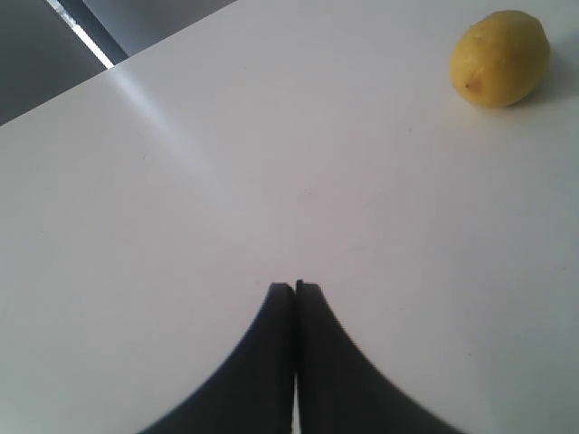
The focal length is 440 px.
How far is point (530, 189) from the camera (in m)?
0.252
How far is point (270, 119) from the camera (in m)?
0.424
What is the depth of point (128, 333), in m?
0.319
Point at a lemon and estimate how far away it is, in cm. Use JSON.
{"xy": [499, 59], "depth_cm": 26.7}
